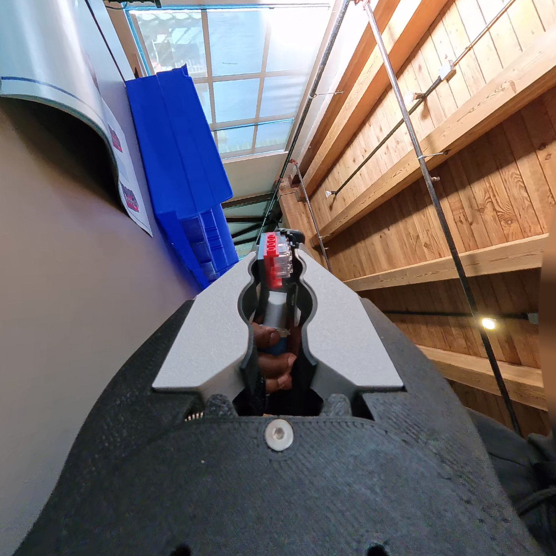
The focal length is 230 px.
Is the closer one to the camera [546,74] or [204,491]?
[204,491]

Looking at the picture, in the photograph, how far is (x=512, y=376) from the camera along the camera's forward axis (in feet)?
7.316

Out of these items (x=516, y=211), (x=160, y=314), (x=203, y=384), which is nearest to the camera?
(x=203, y=384)

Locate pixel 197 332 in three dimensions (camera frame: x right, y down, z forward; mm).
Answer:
(-28, 19, 80)

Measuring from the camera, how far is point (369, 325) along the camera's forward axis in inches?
3.24

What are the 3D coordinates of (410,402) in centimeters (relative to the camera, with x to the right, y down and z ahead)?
(3.4, 3.2, 6.0)

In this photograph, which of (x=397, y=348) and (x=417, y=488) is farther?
(x=397, y=348)

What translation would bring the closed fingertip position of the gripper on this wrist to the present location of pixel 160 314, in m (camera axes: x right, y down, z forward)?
(-0.106, 0.049, 0.058)

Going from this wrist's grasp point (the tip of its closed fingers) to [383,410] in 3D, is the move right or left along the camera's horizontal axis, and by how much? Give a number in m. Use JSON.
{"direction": "right", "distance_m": 0.026}

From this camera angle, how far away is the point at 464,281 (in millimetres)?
2027

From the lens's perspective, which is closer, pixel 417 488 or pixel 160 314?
pixel 417 488

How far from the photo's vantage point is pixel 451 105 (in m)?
2.273

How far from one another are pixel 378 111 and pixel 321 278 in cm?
395.1

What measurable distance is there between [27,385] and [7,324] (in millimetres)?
19

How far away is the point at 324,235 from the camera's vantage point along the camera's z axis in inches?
188.35

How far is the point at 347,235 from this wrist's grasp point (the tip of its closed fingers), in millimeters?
4692

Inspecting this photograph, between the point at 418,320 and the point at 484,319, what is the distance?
105.9cm

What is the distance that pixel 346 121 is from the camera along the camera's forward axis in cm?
330.7

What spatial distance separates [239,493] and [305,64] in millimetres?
4081

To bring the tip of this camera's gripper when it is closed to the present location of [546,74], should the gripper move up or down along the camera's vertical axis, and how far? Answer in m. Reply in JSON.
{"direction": "up", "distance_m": 1.261}

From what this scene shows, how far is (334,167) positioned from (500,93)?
2.826 meters

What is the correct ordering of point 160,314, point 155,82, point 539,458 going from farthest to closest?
1. point 155,82
2. point 539,458
3. point 160,314

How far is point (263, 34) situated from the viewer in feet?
8.349

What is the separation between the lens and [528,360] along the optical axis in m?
2.239

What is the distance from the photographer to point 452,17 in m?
2.072

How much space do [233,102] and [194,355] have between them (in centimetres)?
411.6

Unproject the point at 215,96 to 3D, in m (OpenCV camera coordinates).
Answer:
(-0.838, -2.420, 3.117)
